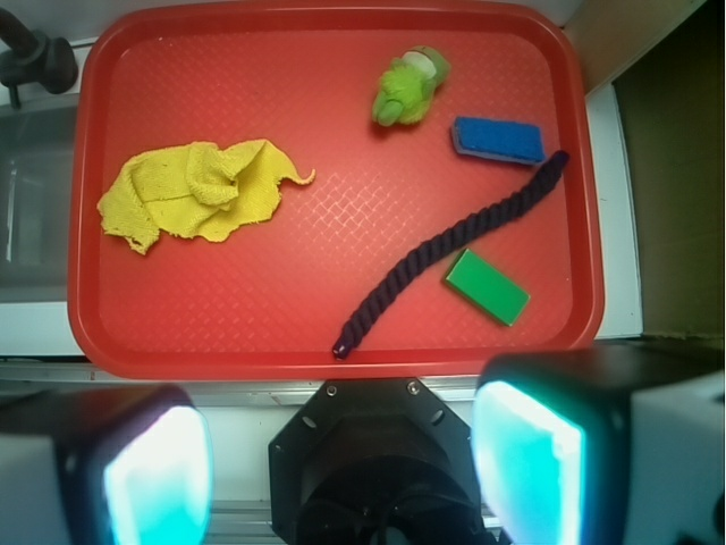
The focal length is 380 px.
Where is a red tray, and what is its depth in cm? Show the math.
Position in the image: (261, 301)
Endpoints: (74, 189), (593, 189)
Span in the image = 593 - 74 = 519 px
Real span ~ 40.7 cm
Depth = focal length * real span / span in the image = 380 * 40.7 / 519 = 29.8 cm
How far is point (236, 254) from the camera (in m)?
0.288
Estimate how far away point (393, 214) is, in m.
0.293
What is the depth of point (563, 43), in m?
0.294
